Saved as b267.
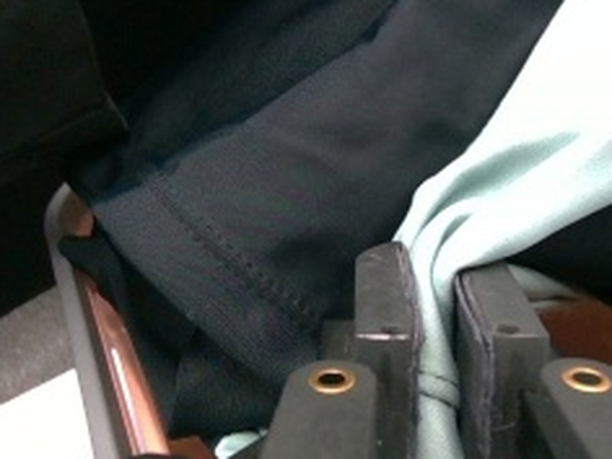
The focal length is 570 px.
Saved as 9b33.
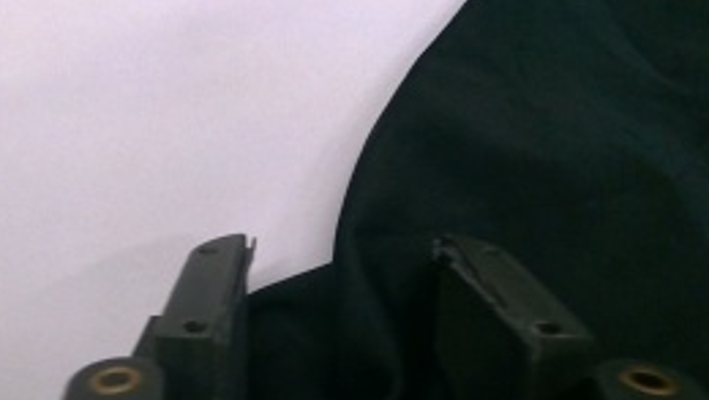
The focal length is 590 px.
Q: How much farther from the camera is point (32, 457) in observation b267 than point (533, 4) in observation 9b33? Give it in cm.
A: 9.0 cm.
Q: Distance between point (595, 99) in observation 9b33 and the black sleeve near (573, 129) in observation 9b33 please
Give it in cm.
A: ~1.2 cm.
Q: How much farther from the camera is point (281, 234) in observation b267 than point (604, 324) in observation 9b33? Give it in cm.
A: 2.5 cm.
